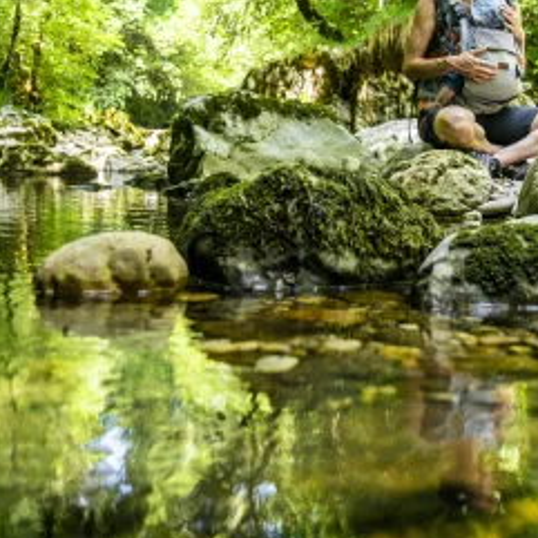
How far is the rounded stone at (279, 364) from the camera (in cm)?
236.3
